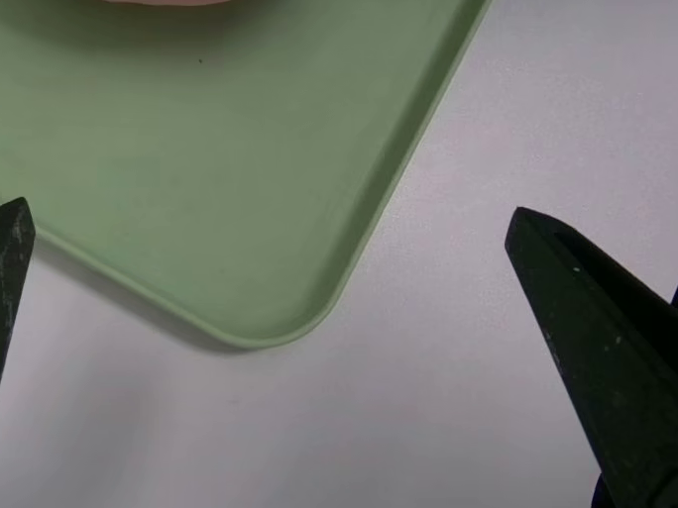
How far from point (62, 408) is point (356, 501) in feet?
0.38

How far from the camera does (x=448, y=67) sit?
0.27m

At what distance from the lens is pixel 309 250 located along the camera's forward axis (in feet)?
0.81

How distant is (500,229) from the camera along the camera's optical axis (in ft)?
0.92

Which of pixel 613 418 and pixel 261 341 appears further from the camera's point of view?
pixel 261 341

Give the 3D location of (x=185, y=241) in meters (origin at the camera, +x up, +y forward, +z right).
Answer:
(0.005, 0.231, -0.057)

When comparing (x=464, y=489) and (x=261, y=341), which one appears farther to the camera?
(x=464, y=489)

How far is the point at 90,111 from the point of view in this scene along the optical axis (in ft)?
0.73

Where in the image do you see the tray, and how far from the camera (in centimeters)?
(146, 174), 22.8 centimeters

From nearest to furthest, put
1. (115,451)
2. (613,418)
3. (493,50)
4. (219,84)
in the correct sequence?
(613,418) → (115,451) → (219,84) → (493,50)

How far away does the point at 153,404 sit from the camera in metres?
0.23

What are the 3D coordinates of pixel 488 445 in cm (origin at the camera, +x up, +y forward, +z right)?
(-7.7, 27.2, 5.8)

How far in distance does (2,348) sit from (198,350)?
0.14 meters

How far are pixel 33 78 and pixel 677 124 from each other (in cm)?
28.0

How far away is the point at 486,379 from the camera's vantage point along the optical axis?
27.4 centimetres

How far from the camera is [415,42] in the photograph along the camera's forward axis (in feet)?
0.89

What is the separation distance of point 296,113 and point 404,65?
51 millimetres

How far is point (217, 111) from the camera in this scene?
9.42 inches
